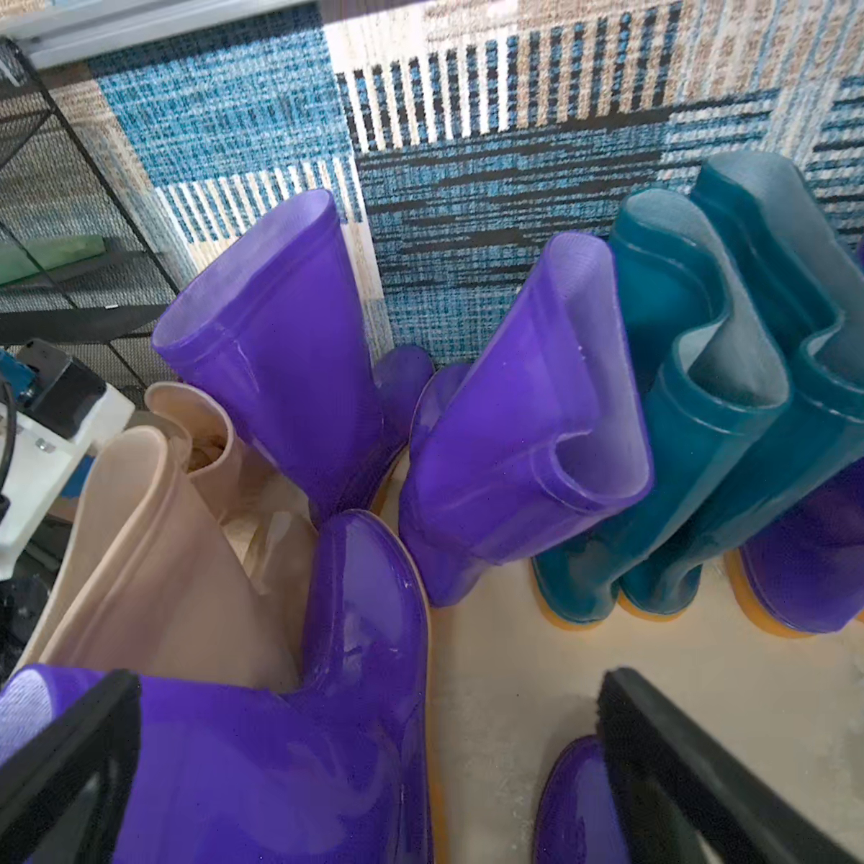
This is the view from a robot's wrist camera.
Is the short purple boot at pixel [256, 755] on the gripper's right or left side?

left

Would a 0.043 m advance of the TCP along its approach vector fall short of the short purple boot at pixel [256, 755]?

yes

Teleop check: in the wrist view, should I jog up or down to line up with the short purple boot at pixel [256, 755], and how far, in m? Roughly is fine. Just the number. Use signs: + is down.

0.12

